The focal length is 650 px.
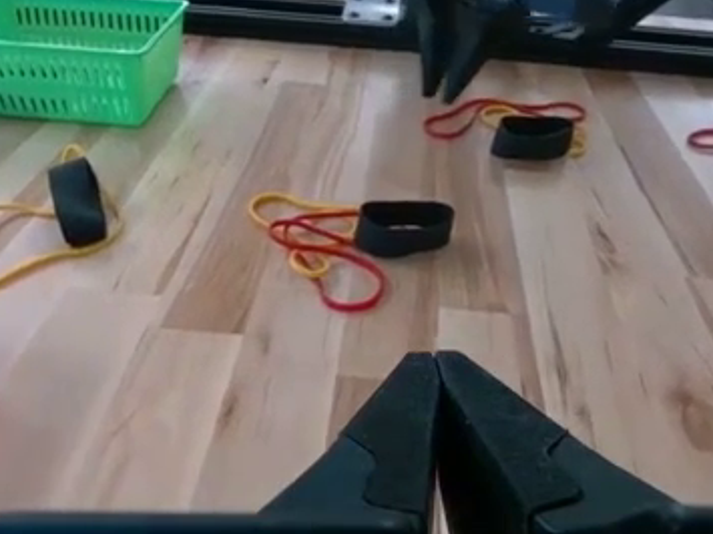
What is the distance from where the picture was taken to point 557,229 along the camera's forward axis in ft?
1.22

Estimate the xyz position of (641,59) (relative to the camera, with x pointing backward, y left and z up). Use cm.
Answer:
(-57.3, -25.6, 18.6)

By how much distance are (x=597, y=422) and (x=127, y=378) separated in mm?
194

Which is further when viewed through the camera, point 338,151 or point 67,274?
point 338,151

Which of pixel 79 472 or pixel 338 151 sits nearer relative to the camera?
pixel 79 472

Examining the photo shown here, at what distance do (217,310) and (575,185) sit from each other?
0.24m

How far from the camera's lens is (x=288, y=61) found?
0.55m

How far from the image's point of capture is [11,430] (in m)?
0.25

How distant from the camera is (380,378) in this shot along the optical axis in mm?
277

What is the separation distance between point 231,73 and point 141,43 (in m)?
0.07

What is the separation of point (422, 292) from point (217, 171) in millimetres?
162

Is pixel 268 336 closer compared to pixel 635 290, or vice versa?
pixel 268 336

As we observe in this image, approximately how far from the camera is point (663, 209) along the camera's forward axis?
1.294 ft

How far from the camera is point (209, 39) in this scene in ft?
1.93

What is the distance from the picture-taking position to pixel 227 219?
36.5 centimetres

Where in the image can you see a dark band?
(402, 223)

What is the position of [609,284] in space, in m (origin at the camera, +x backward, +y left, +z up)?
(-0.334, -0.132, -0.009)

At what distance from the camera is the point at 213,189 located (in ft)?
1.28
